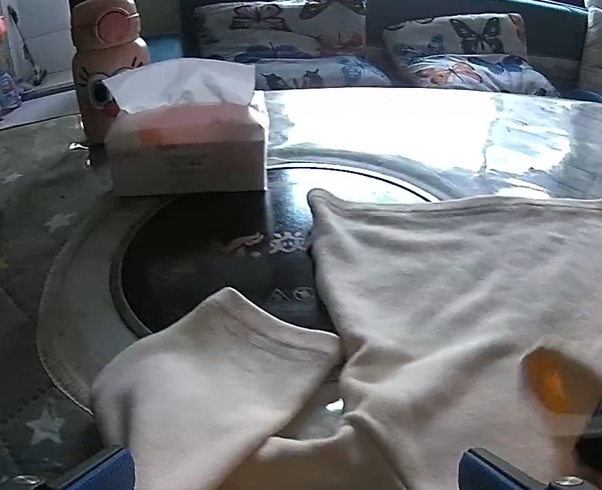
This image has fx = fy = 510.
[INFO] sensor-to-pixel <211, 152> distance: 37 centimeters
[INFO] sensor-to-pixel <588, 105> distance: 63 centimeters
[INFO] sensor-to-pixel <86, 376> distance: 24 centimeters
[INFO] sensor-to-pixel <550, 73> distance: 193 centimeters
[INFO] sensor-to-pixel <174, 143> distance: 36 centimeters
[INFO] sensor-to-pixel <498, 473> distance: 11 centimeters
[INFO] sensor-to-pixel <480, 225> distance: 34 centimeters
